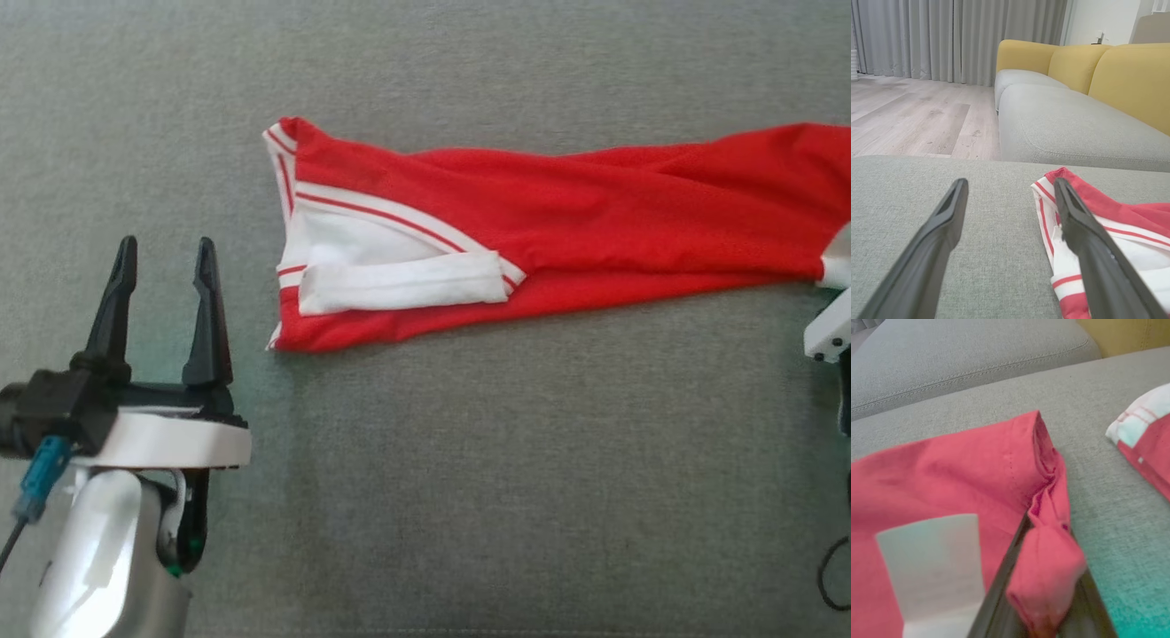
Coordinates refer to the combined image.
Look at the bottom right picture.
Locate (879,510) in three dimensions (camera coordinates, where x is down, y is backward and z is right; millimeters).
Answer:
(18, -128, -70)

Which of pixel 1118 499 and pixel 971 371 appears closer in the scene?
pixel 1118 499

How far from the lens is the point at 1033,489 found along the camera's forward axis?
106mm

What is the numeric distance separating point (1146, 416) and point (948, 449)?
0.108 metres

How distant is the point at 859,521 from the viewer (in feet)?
0.424

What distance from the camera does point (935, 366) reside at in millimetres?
401

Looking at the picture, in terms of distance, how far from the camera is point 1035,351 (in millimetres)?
386

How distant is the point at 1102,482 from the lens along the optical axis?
0.368 ft

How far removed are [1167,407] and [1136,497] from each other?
0.044m

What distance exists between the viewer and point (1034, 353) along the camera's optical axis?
385 millimetres

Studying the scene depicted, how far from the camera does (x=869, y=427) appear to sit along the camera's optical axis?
23.1 centimetres

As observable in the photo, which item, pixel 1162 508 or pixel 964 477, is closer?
pixel 1162 508

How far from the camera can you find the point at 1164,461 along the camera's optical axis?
92 mm

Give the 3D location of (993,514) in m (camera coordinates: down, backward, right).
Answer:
(0.018, -0.112, -0.009)

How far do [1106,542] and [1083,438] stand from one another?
0.075 meters

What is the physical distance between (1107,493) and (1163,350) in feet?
0.786

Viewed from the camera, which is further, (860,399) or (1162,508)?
(860,399)
